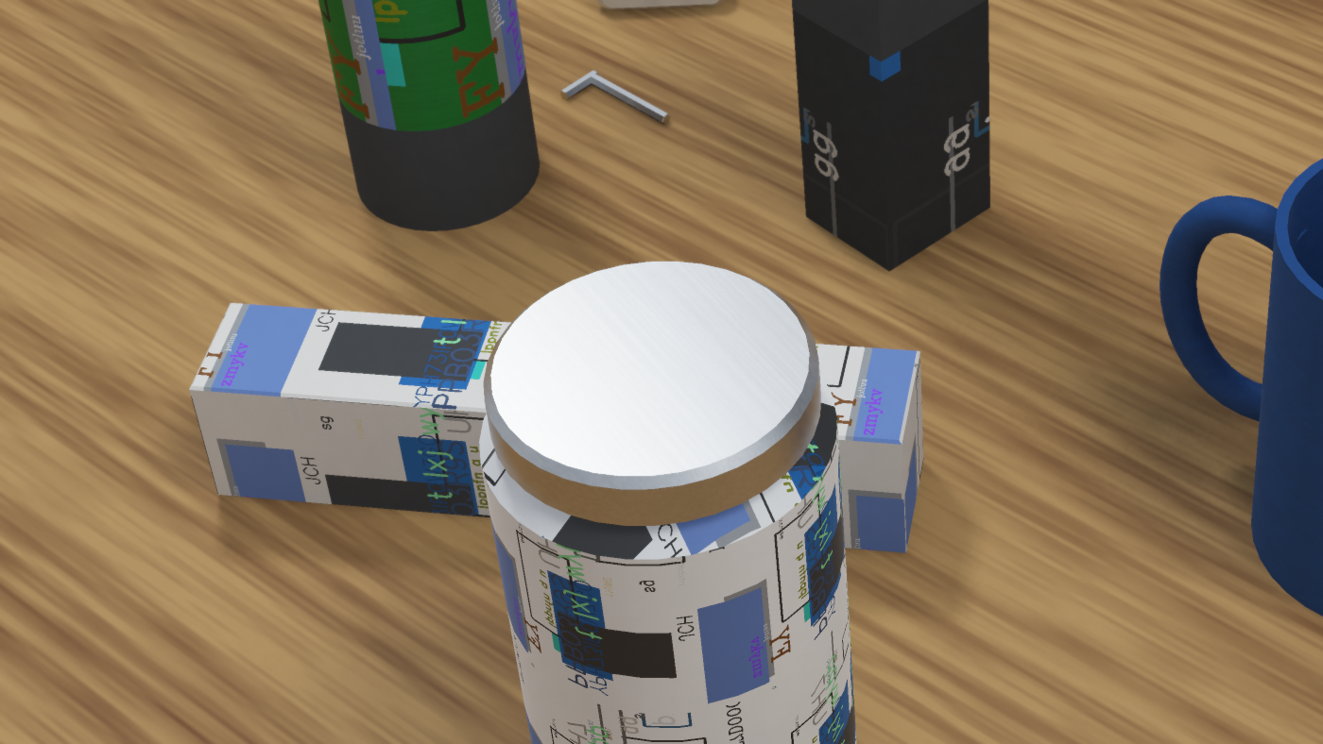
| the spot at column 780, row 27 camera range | 94.5 cm. |
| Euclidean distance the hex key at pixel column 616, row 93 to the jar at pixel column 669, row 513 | 35.3 cm. |
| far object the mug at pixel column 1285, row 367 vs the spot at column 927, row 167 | The spot at column 927, row 167. |
